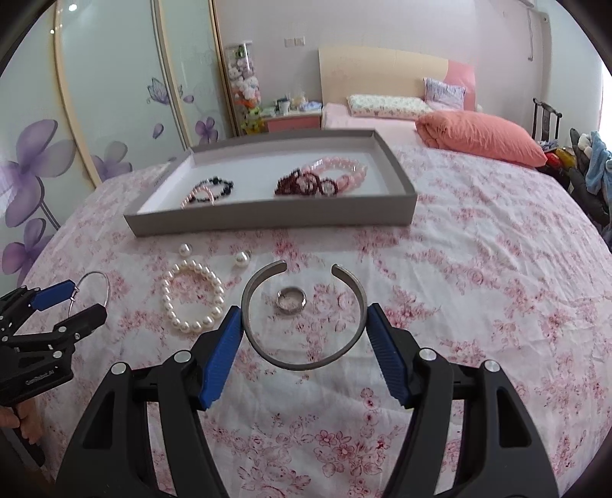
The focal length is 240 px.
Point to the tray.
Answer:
[268,220]

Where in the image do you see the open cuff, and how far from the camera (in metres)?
(302, 314), 0.159 metres

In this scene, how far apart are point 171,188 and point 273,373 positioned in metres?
0.318

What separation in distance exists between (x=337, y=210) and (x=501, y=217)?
8.20 inches

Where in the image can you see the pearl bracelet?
[193,297]

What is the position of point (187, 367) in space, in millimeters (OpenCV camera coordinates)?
(-41, 41, 67)

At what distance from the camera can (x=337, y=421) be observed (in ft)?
0.346

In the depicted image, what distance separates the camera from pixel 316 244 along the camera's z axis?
8.10 inches

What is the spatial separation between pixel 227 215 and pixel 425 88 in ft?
7.127

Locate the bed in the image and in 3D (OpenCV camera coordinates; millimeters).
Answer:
[478,307], at (132, 45, 141)

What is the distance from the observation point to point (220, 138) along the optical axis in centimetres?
182.4

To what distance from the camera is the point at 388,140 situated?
3.796 feet

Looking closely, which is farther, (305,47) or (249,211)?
(305,47)

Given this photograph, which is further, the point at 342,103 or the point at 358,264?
the point at 342,103

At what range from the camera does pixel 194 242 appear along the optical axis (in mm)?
224

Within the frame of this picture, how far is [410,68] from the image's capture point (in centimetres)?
144.9

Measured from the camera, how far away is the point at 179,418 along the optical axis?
4.6 cm

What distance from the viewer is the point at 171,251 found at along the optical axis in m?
0.219

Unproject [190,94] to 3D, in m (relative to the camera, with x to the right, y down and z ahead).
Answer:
(-0.826, -1.102, 1.278)

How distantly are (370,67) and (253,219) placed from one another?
2075mm

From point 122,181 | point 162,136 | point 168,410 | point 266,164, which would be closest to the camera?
point 168,410
